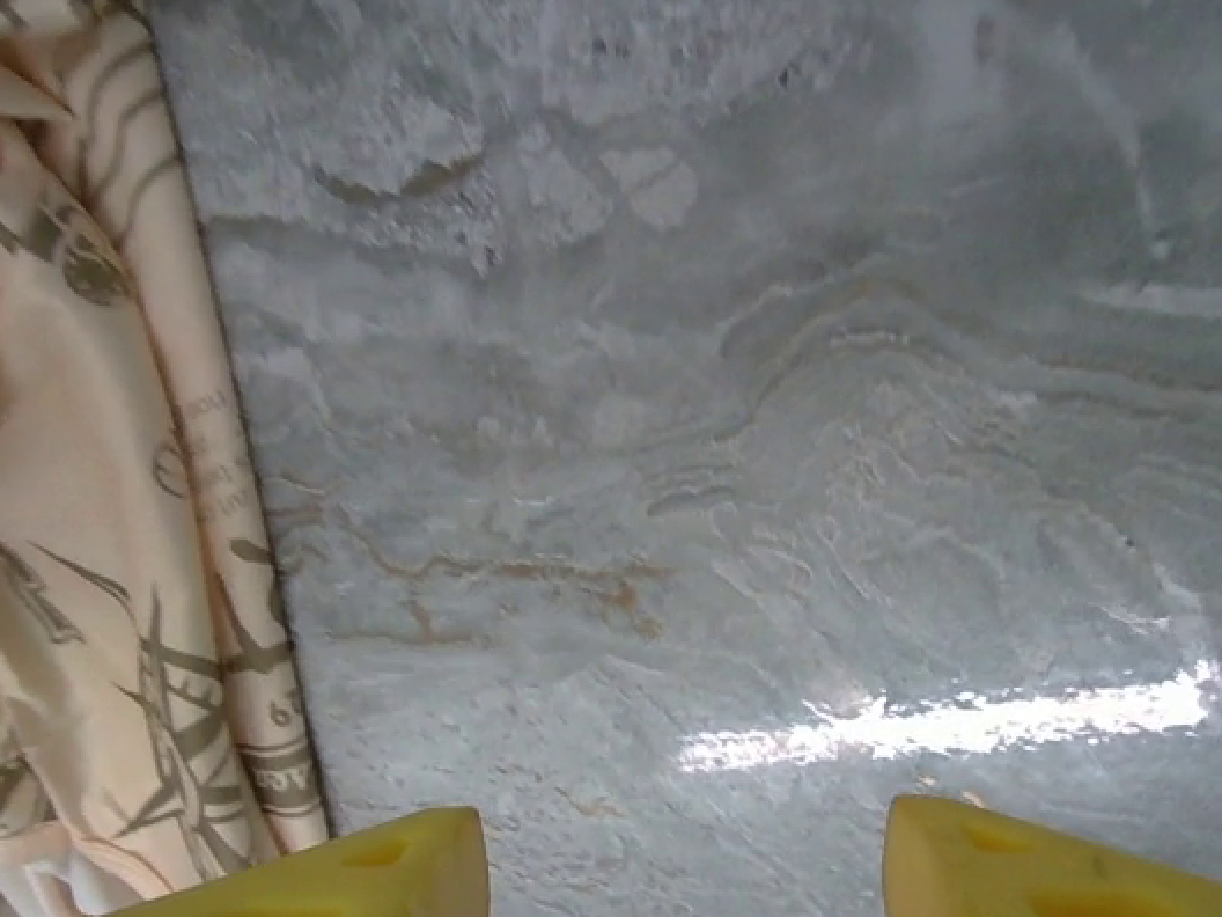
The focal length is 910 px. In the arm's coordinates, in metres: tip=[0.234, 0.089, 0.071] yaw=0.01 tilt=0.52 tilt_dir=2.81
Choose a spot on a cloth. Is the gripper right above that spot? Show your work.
Cloth: at (49, 165)
Going straight down, the gripper lands at: (860, 632)
Error right in the image: about -0.177 m
Error up in the image: about 0.081 m
Image right, in the arm's axes = (cos(yaw), sin(yaw)) = (cos(0.01), sin(0.01)) = (1.000, 0.010)
Image up, in the arm's axes = (-sin(yaw), cos(yaw)) = (-0.010, 1.000)
Move = error right * image right + error up * image up = -0.177 * (1.000, 0.010) + 0.081 * (-0.010, 1.000) = (-0.178, 0.079) m
Target = tip + move = (0.234, 0.089) + (-0.178, 0.079) = (0.056, 0.168) m
Distance to move = sqrt((-0.178)^2 + 0.079^2) = 0.195 m
Lined up (within 0.02 m)? 0.195 >= 0.02, so no
